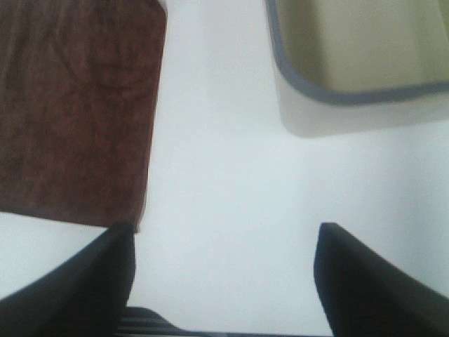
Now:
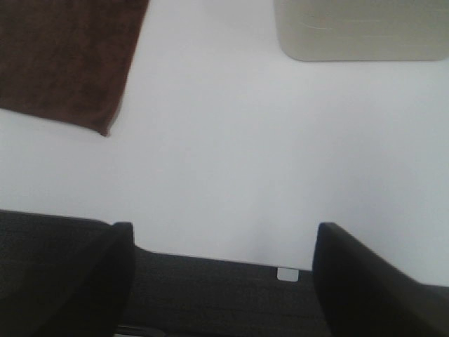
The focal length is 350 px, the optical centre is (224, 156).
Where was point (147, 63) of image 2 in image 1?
[163, 158]
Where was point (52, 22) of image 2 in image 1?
[75, 126]
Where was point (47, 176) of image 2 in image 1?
hidden
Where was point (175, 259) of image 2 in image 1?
out of view
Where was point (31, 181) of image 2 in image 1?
hidden
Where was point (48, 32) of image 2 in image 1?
[73, 138]
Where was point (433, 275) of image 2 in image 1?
out of view
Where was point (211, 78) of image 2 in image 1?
[223, 167]
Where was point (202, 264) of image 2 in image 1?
out of view
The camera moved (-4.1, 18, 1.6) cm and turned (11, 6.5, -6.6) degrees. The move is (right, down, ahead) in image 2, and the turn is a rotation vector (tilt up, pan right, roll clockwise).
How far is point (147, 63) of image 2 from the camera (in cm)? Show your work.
In image 1: (163, 158)
Lens distortion: small
Corrected for the turn = (163, 158) rotated by (-11, -6.5, 6.6) degrees = (116, 217)
Disparity in y = 217 - 63 = 154 px
Pixels from centre = 217 - 156 = 61 px
Depth = (focal length * move down - pixels from centre * move ahead) / disparity = (350 * 18 - 61 * 1.6) / 154 = (6300 - 97.6) / 154 = 6202.4 / 154 = 40.3 cm
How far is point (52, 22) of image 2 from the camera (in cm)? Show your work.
In image 1: (75, 126)
Lens distortion: small
Corrected for the turn = (75, 126) rotated by (-11, -6.5, 6.6) degrees = (27, 173)
Disparity in y = 173 - 22 = 151 px
Pixels from centre = 173 - 156 = 17 px
Depth = (focal length * move down - pixels from centre * move ahead) / disparity = (350 * 18 - 17 * 1.6) / 151 = (6300 - 27.2) / 151 = 6272.8 / 151 = 41.5 cm
